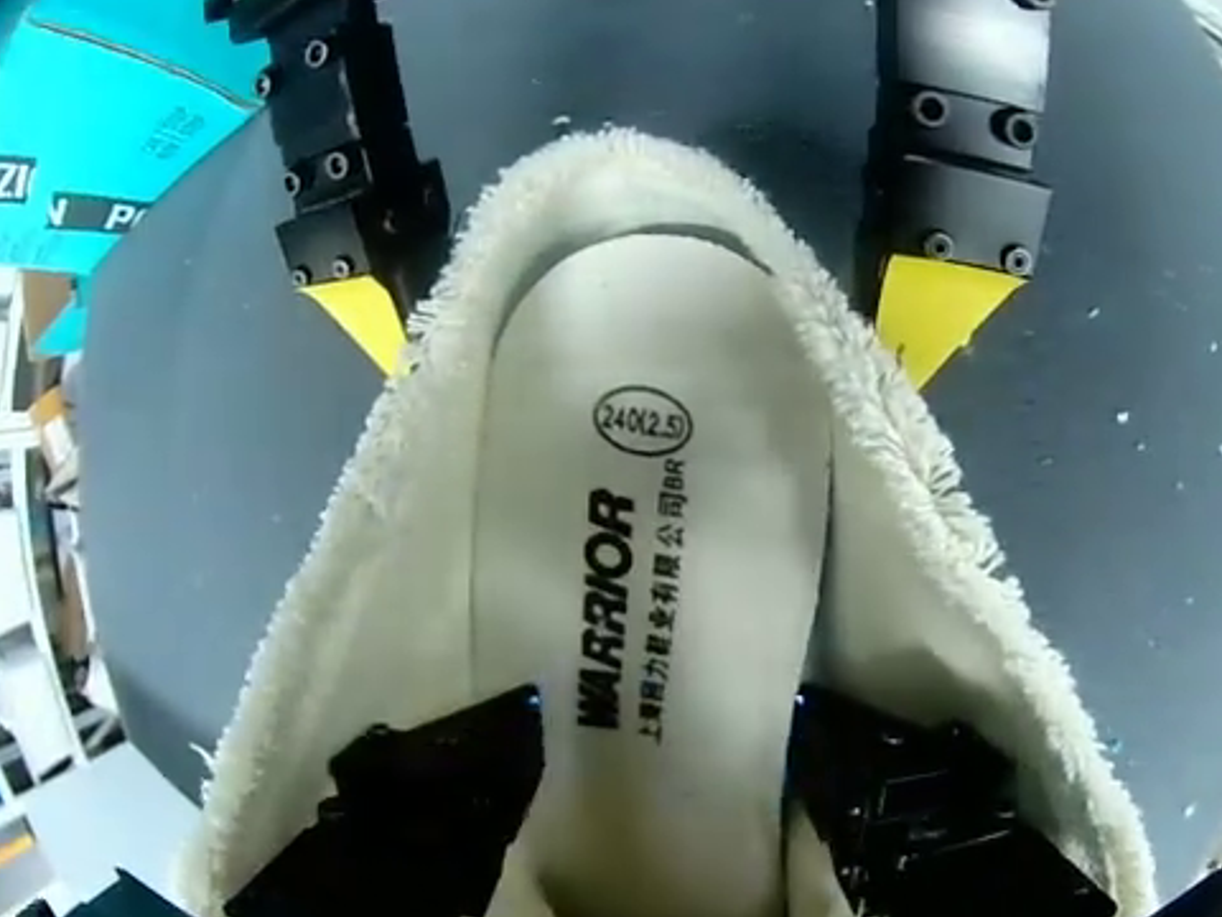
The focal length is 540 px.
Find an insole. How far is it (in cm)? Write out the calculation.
Location: (655, 426)
Opposite edges: (474, 605), (810, 620)
Apparent size = sqrt((810 - 474)^2 + (620 - 605)^2) = 336 px
Real size: about 5.9 cm
Distance from the camera = focal length * real size / apparent size = 540 * 5.9 / 336 = 9.5 cm
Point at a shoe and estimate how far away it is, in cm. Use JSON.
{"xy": [647, 490], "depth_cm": 8.9}
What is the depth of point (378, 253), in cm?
6.9
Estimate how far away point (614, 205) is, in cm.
7.9
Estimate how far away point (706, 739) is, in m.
0.089
